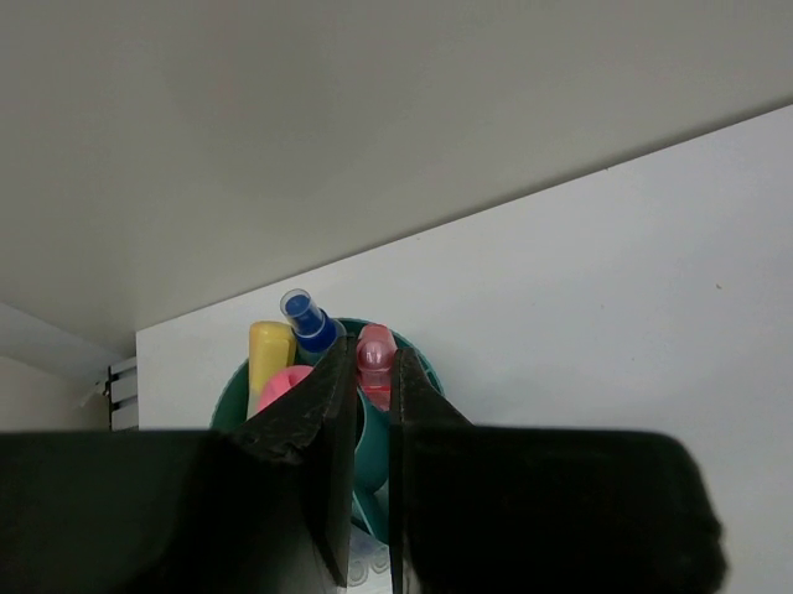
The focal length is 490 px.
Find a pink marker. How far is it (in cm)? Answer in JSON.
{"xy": [376, 349], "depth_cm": 13.7}
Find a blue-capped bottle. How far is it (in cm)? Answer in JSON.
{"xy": [315, 331], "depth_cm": 27.0}
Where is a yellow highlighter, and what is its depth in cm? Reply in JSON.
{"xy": [270, 347], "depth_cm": 28.1}
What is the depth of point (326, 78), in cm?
29.8
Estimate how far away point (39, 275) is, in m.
0.362
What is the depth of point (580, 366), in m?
0.375
